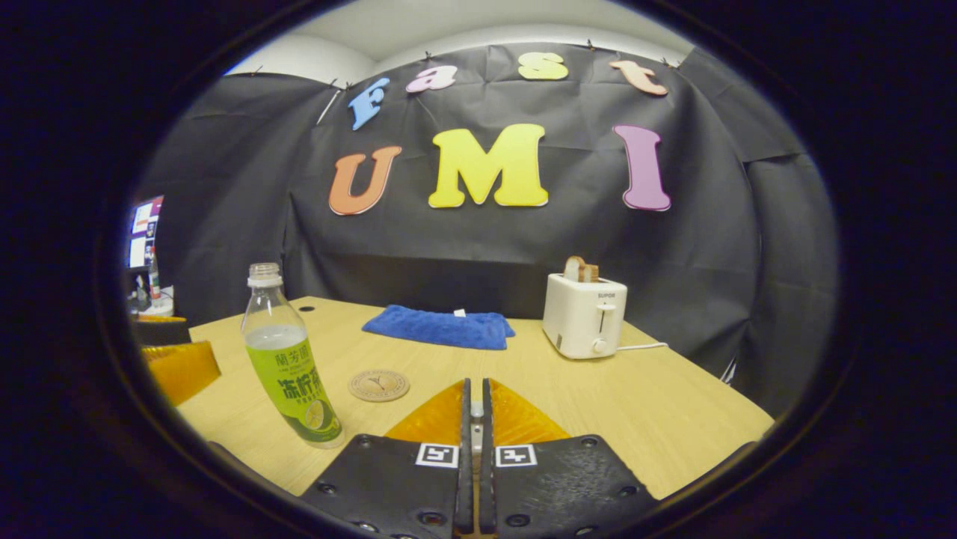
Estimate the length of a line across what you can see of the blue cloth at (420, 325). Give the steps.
Physical size: about 36.8 cm
Endpoints: (368, 321), (514, 333)
Apparent size = sqrt((514 - 368)^2 + (333 - 321)^2) = 146 px
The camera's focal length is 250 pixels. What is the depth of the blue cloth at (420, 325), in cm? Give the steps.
Distance from the camera = focal length * physical size / apparent size = 250 * 36.8 / 146 = 63.0 cm
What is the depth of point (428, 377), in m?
0.364
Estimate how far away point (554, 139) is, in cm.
59.3
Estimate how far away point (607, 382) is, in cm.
33.6
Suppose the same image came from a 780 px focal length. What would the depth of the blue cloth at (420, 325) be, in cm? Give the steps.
Distance from the camera = focal length * physical size / apparent size = 780 * 36.8 / 146 = 196.6 cm
